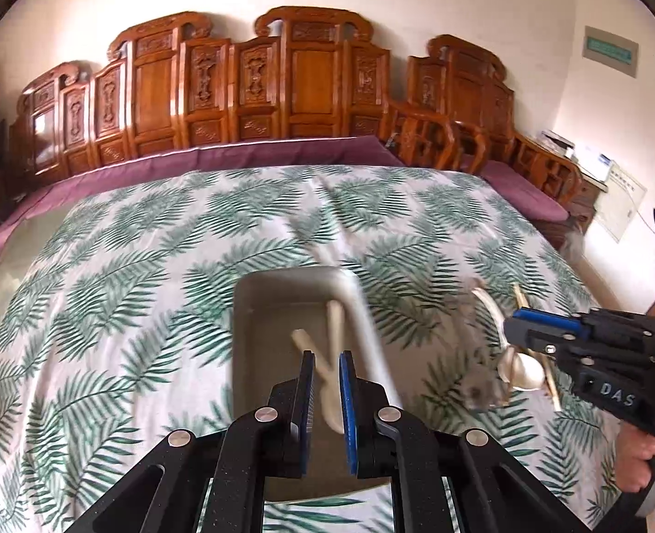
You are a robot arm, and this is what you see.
**Question:** Can you estimate how far point <475, 330> is from point <156, 104>?
Options: 70 centimetres | 137 centimetres
**Answer:** 137 centimetres

**Question:** Along the viewing direction, how far away is point <128, 394>?
Options: 82 centimetres | 42 centimetres | 21 centimetres
**Answer:** 21 centimetres

**Question:** Point <156, 104> is how far from the camera?
Options: 93 centimetres | 12 centimetres | 47 centimetres | 24 centimetres
**Answer:** 93 centimetres

